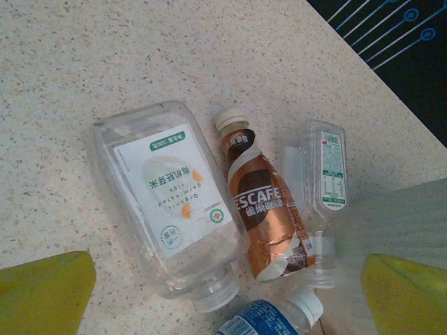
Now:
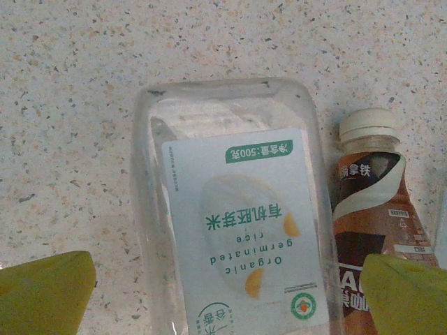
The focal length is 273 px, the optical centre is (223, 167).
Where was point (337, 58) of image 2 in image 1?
[194, 82]
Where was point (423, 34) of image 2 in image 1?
[244, 60]
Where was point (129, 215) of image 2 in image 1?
[73, 206]
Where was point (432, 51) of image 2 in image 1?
[253, 69]
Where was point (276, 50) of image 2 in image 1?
[152, 83]
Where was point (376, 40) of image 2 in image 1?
[216, 67]
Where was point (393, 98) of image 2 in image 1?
[236, 100]
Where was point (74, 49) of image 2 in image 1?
[7, 104]
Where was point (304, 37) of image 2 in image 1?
[168, 72]
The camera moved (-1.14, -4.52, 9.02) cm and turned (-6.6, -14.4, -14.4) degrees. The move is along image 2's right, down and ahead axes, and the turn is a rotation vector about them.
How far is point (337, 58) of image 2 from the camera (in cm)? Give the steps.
Same point in image 1: (194, 82)
Lens distortion: small
Corrected for the turn = (194, 82) rotated by (6.6, 14.4, 14.4) degrees = (290, 49)
Disparity in x = 290 - 337 = -47 px
Pixels from centre = 290 - 223 = 67 px
Depth = (focal length × move right - pixels from centre × move ahead) / disparity = (273 × (-1.14) - 67 × 9.02) / (-47) = (-311.22 - 604.34) / (-47) = -915.56 / (-47) = 19.5 cm
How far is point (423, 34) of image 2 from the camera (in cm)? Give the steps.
Same point in image 1: (244, 60)
Lens distortion: small
Corrected for the turn = (244, 60) rotated by (6.6, 14.4, 14.4) degrees = (353, 32)
Disparity in x = 353 - 423 = -70 px
Pixels from centre = 353 - 223 = 130 px
Depth = (focal length × move right - pixels from centre × move ahead) / disparity = (273 × (-1.14) - 130 × 9.02) / (-70) = (-311.22 - 1172.6) / (-70) = -1483.82 / (-70) = 21.2 cm
